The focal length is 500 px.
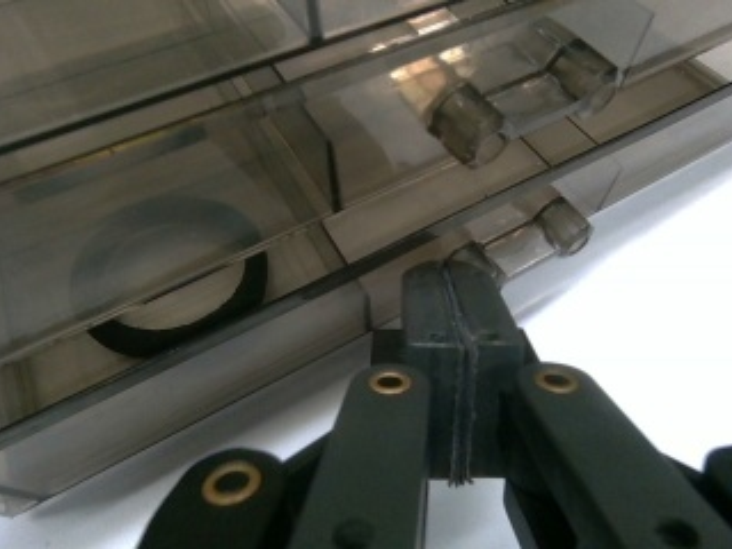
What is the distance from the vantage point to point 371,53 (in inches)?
2.73

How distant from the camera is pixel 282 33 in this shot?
0.06 metres

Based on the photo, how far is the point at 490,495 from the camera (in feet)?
0.33

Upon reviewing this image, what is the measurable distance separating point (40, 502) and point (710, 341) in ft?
0.50

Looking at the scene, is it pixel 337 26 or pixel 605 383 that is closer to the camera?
pixel 337 26

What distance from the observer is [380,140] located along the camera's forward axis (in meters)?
0.08

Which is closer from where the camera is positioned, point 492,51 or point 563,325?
point 492,51

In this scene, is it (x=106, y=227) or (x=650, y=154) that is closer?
(x=106, y=227)

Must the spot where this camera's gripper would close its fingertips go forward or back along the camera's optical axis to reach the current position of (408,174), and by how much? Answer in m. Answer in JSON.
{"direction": "back", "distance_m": 0.026}

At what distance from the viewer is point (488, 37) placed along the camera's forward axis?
78 millimetres

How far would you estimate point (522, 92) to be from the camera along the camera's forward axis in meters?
0.09

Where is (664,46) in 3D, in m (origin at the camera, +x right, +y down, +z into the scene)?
(0.064, -0.049, 0.102)

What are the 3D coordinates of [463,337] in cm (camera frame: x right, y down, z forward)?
(1.4, 0.9, 6.9)

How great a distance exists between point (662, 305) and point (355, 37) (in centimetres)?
10.4

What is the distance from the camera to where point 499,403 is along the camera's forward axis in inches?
2.68

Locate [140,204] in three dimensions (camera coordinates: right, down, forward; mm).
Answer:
(-31, -10, 70)

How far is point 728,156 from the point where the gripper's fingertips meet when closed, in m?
0.11

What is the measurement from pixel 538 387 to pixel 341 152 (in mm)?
47

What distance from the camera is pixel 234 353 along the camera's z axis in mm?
87

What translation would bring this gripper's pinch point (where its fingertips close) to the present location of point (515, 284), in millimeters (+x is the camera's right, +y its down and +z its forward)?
(24, -5, 15)

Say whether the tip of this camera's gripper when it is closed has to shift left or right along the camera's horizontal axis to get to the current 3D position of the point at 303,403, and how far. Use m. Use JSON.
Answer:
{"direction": "left", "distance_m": 0.029}

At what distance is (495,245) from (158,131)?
6.5 centimetres

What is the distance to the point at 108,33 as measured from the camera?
5.2 centimetres

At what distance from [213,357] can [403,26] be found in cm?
6.0
